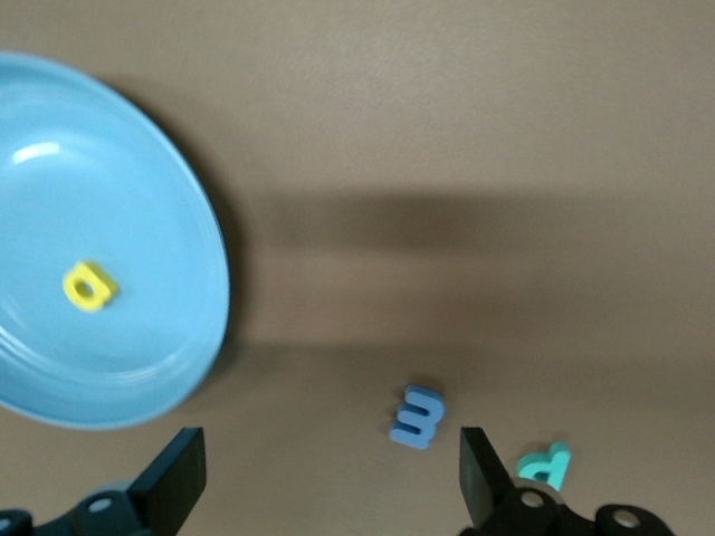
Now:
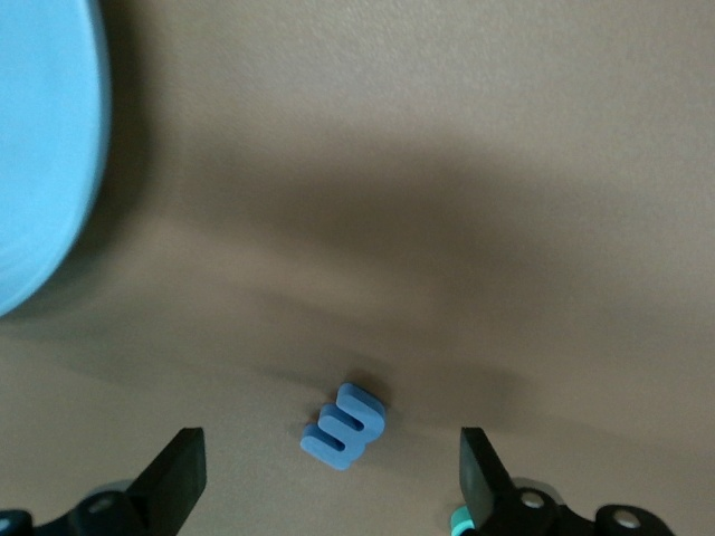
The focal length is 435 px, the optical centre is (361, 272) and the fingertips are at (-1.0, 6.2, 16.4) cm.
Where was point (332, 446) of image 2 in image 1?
[412, 432]
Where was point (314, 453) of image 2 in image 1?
[401, 441]
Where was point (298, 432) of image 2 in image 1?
[386, 429]
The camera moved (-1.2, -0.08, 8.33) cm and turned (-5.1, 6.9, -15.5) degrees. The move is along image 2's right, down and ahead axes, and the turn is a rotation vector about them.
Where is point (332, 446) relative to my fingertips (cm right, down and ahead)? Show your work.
In image 1: (412, 432)
Lens distortion: small
Without the rotation = (412, 432) rotated by (5.1, -6.9, 15.5) degrees = (321, 390)
Shift in y = 390 - 446 = -56 px
Pixels from centre = 390 - 272 = 118 px
Depth = (focal length * move down - pixels from centre * move ahead) / shift = (435 * (-0.08) - 118 * 8.33) / (-56) = (-34.8 - 982.94) / (-56) = -1017.74 / (-56) = 18.2 cm
Right of the camera = (x - centre x) * depth / focal length = (332 - 361) * 18.2 / 435 = -1.2 cm
Down from the camera = (y - centre y) * depth / focal length = (446 - 272) * 18.2 / 435 = 7.3 cm
Offset = (right, down, depth) - fingertips = (-1.2, 7.3, 18.2) - (-1.0, 6.2, 16.4) = (-0.2, 1.1, 1.8) cm
Is that point where the fingertips would close? no
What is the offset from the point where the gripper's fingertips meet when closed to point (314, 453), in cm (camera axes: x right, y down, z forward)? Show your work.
In image 1: (401, 441)
Lens distortion: small
Without the rotation = (401, 441) rotated by (5.1, -6.9, 15.5) degrees = (309, 396)
Shift in y = 396 - 453 = -57 px
Pixels from centre = 396 - 272 = 124 px
Depth = (focal length * move down - pixels from centre * move ahead) / shift = (435 * (-0.08) - 124 * 8.33) / (-57) = (-34.8 - 1032.92) / (-57) = -1067.72 / (-57) = 18.7 cm
Right of the camera = (x - centre x) * depth / focal length = (314 - 361) * 18.7 / 435 = -2.0 cm
Down from the camera = (y - centre y) * depth / focal length = (453 - 272) * 18.7 / 435 = 7.8 cm
Offset = (right, down, depth) - fingertips = (-2.0, 7.8, 18.7) - (-1.0, 6.2, 16.4) = (-1.0, 1.6, 2.3) cm
Is that point where the fingertips would close? no
